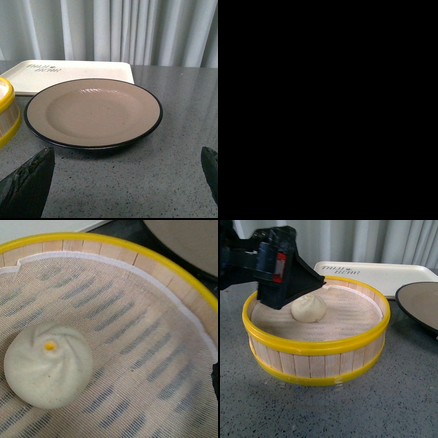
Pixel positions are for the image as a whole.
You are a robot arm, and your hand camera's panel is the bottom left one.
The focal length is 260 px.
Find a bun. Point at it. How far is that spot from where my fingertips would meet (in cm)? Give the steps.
Where the fingertips would meet: pixel (101, 371), depth ≈ 10.2 cm
Bun: pixel (48, 365), depth ≈ 15.1 cm
Ahead = object depth - fingertip depth = 15.1 - 10.2 = 4.9 cm
Right of the fingertips ≈ -2.7 cm
Down from the fingertips ≈ 0.7 cm
Distance = √(ahead² + right² + down²) = √(4.9² + (-2.7)² + 0.7²) = 5.6 cm
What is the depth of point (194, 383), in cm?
18.6
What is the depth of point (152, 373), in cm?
18.9
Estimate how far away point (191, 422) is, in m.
0.170
